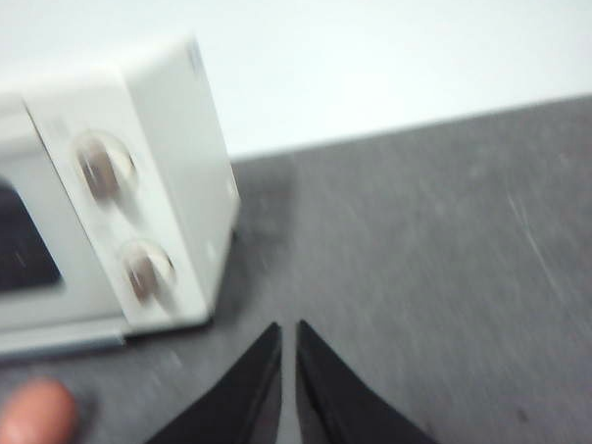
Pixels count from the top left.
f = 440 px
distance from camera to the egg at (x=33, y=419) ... 27.7 centimetres
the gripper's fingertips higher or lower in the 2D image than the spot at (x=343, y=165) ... lower
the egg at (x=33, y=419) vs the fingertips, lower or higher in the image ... lower
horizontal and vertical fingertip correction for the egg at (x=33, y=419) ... 15.9 centimetres left and 14.0 centimetres down
